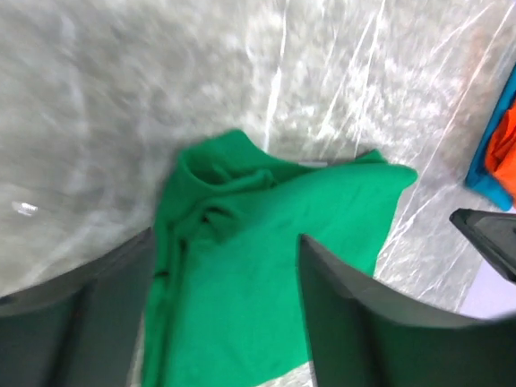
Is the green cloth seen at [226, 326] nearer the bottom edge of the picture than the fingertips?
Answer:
yes
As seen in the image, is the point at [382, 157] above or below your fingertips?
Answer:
above
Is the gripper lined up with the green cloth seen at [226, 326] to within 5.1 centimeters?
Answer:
no
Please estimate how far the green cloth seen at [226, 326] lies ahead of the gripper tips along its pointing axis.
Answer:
approximately 0.6 centimeters
